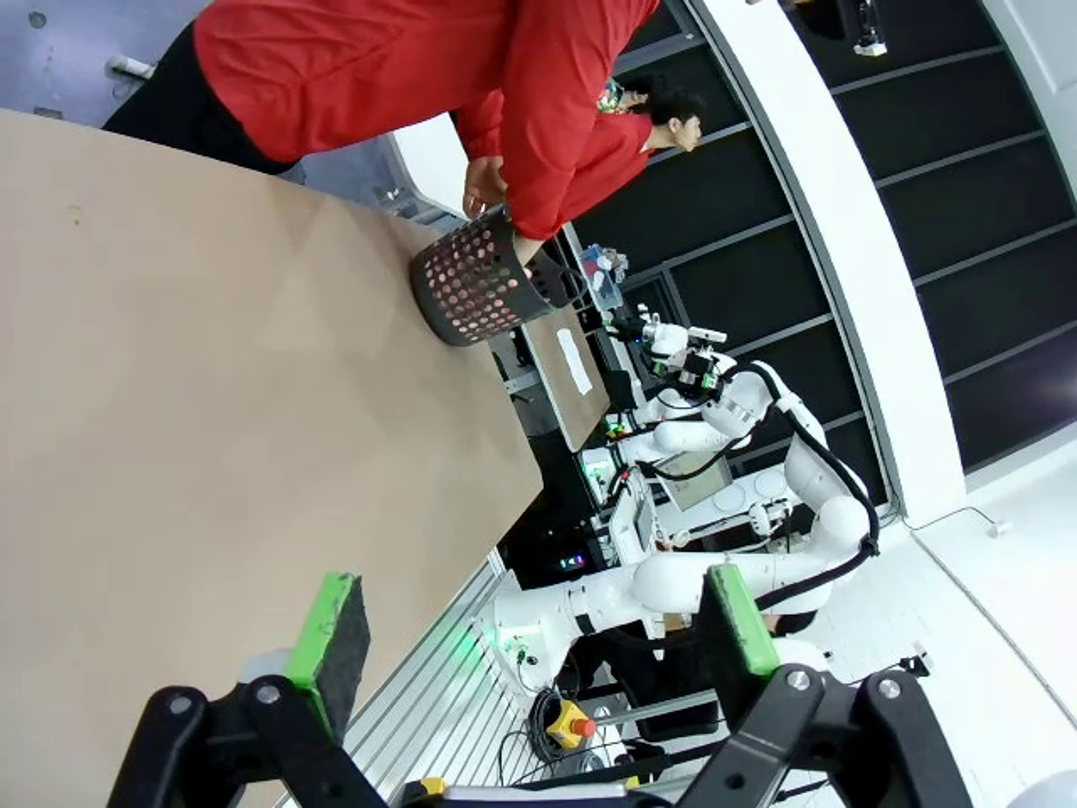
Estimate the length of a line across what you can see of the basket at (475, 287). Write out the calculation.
Real span ≈ 18.3 cm
Edge pixels: (452, 232), (508, 328)
Span in pixels = √((508 − 452)² + (328 − 232)²) = 111 px
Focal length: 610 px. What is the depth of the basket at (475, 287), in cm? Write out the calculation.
Distance = focal length × real span / span in pixels = 610 × 18.3 / 111 = 100.6 cm
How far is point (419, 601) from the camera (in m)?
0.686
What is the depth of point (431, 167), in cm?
135.4
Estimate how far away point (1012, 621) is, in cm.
278.1
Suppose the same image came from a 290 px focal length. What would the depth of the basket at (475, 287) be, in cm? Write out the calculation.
Distance = focal length × real span / span in pixels = 290 × 18.3 / 111 = 47.8 cm
